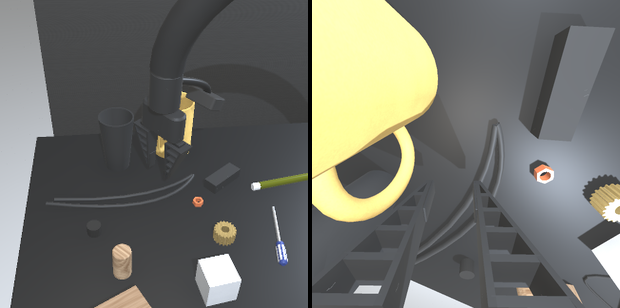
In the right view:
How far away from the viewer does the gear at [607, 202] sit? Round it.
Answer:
Its depth is about 14 centimeters.
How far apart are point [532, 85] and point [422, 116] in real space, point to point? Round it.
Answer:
~10 centimeters
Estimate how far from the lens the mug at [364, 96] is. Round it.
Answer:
I'd estimate 4 centimeters.
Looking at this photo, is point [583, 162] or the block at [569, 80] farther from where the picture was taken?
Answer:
I think point [583, 162].
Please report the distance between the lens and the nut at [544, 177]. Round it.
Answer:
It's roughly 15 centimeters from the lens.
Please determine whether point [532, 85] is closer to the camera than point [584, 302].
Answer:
Yes.
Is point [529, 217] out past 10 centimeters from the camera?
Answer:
Yes.
